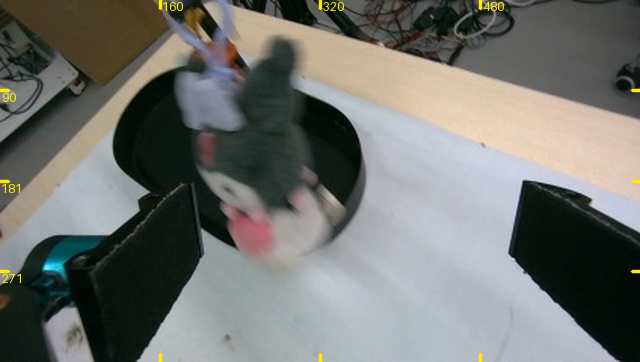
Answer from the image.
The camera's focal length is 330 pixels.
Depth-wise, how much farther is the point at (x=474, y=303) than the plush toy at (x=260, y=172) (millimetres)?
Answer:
45
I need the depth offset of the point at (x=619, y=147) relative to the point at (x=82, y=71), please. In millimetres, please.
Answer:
-1358
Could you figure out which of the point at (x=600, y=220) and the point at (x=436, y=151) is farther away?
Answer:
point at (x=436, y=151)
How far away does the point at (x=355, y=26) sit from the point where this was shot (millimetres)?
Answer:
1237
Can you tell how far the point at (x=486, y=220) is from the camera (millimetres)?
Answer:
244
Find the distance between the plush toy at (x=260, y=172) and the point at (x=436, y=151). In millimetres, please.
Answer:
169
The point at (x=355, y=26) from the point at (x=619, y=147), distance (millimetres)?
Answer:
1143
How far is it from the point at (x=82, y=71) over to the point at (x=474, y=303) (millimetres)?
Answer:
1982
